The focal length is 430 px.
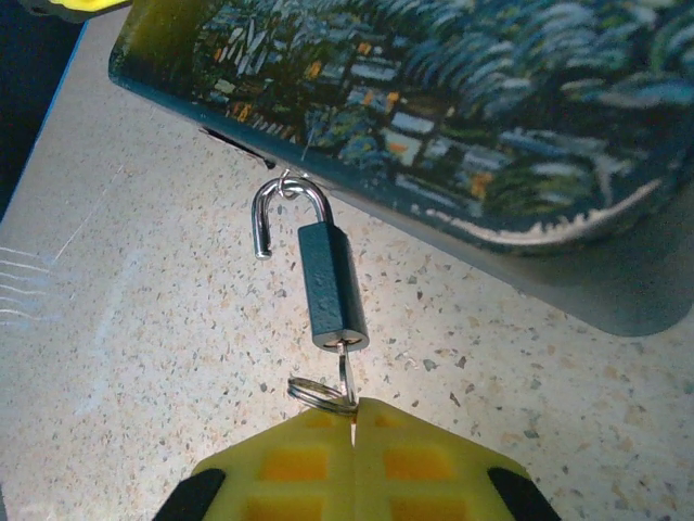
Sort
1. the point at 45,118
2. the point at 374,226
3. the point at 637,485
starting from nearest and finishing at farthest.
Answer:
the point at 637,485 < the point at 374,226 < the point at 45,118

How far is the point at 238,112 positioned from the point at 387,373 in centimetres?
8.6

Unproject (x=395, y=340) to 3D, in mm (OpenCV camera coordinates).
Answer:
(14, 23, 132)

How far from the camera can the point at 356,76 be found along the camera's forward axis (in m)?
0.065

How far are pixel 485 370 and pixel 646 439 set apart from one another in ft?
0.121

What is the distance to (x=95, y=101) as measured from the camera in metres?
0.423

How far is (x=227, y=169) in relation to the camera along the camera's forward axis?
22.3 centimetres

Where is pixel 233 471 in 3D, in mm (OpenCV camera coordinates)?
(-17, 31, 64)

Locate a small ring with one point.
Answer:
(320,394)

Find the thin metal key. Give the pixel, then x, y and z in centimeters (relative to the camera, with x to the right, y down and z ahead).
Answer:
(347, 376), at (0.0, 2.4, 9.2)

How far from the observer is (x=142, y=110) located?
33.0 centimetres

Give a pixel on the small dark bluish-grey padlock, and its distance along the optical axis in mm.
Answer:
(332, 284), 88 mm

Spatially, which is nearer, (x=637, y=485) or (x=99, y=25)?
(x=637, y=485)

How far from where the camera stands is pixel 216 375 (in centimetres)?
18.3

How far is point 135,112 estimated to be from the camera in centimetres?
33.9

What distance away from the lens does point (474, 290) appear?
120mm

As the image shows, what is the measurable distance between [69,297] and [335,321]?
0.314 metres

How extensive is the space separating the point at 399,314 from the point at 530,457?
0.053 m

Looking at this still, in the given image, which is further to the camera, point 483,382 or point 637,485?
point 483,382

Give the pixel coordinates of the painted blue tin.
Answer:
(434, 98)

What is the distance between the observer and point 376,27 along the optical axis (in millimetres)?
64
